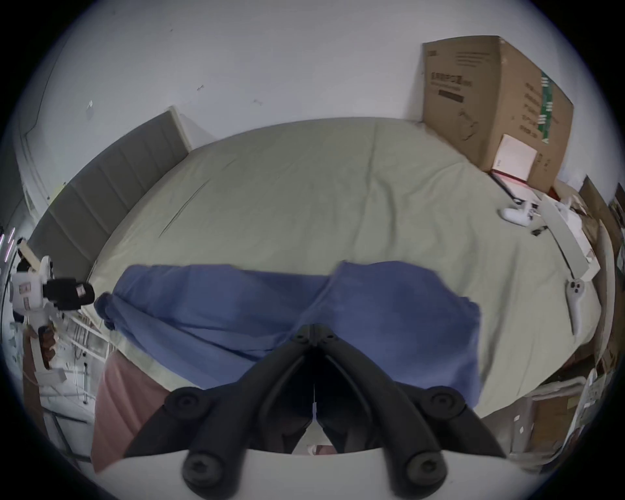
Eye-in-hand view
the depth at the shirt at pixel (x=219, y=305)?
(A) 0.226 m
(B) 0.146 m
(A)
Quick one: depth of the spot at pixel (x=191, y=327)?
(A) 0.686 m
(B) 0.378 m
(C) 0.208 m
(C)
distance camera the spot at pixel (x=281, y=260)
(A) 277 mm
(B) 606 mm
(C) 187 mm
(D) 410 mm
(A)
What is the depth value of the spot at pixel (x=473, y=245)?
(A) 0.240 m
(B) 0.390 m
(A)
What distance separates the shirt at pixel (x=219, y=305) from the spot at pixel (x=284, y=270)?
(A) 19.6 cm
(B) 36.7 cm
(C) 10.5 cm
(C)
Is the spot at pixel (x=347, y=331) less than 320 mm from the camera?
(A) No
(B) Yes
(B)
